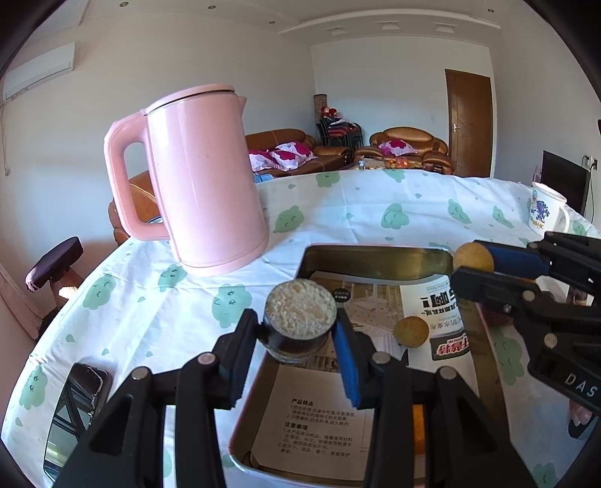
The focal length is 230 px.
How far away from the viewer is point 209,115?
0.200 meters

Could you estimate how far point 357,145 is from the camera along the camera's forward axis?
367.5 cm

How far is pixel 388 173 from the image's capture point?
38.7cm

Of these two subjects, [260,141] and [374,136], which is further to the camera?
[374,136]

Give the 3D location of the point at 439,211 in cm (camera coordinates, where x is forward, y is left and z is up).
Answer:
(35.0, -26.3, 8.1)

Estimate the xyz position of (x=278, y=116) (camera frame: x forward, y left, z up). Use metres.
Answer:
(3.149, 0.244, 2.222)

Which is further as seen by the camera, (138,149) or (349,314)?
(138,149)

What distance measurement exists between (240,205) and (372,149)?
3435 mm

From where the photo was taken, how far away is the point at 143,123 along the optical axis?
0.184 m

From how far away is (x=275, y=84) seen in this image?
289.2cm

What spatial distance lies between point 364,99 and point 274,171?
9.288ft

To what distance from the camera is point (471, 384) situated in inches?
4.51

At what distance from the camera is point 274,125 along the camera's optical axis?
10.297 feet

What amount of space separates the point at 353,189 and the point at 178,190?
0.927 ft

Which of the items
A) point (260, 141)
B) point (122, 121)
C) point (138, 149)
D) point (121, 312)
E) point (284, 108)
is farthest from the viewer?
point (284, 108)

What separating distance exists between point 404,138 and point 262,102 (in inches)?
90.38

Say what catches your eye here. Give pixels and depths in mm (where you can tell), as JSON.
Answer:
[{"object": "white mug", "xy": [544, 210]}, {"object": "pink kettle", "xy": [203, 180], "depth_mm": 232}, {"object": "short dark-skinned chunk", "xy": [299, 319], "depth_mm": 103}, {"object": "orange", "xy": [417, 424]}, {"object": "dark phone", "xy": [76, 409]}, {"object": "tray", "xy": [375, 258], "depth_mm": 218}]

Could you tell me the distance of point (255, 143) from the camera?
2.600 m
